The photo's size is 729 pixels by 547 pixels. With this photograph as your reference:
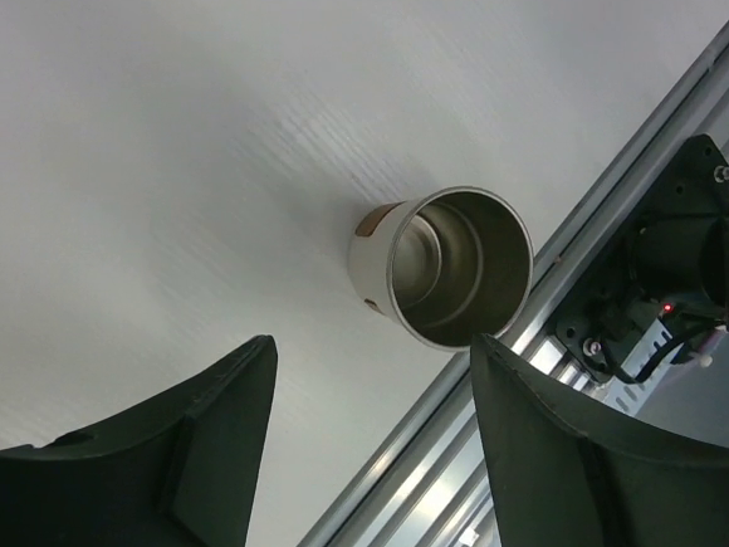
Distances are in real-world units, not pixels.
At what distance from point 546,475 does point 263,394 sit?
7.9cm

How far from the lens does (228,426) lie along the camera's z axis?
0.103m

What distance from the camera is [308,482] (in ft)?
0.989

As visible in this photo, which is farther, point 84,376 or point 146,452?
point 84,376

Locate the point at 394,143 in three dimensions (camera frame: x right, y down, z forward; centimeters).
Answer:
(1.8, -7.8, 30.0)

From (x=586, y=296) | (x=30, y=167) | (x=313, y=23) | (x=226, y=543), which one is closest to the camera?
(x=226, y=543)

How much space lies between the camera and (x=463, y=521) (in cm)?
33.9

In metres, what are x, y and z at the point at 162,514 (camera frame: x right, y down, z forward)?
(-0.030, 0.036, 0.073)

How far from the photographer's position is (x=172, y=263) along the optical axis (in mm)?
265

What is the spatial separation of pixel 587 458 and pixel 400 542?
0.303 m

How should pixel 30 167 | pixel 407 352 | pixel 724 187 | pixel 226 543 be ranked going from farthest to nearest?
pixel 724 187, pixel 407 352, pixel 30 167, pixel 226 543

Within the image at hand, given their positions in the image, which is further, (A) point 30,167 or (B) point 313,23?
(B) point 313,23

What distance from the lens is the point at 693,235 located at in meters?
0.311

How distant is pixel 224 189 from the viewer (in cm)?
27.0

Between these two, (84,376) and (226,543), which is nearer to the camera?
(226,543)

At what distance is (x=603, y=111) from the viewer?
0.350 m

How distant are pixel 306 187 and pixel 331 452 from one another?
163 mm

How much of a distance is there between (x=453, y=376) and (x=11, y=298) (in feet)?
0.841

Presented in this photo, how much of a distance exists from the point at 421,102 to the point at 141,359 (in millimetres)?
220

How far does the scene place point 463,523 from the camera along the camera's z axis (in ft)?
1.112

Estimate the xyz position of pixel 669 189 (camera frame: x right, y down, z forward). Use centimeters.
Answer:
(23.0, -6.3, 36.6)

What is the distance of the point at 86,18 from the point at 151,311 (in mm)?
149

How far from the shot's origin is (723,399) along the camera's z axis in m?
0.418
